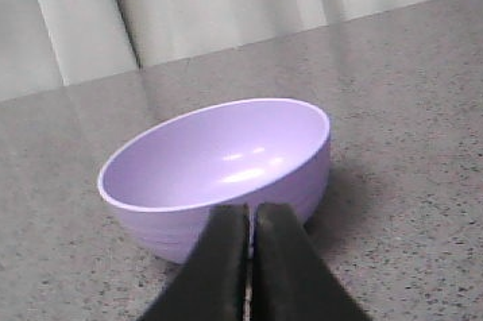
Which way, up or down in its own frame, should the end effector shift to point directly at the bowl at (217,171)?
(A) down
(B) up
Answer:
(A)
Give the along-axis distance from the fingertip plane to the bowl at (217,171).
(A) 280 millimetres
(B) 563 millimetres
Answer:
(A)
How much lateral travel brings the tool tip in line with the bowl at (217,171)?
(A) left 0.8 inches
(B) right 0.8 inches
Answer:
(A)
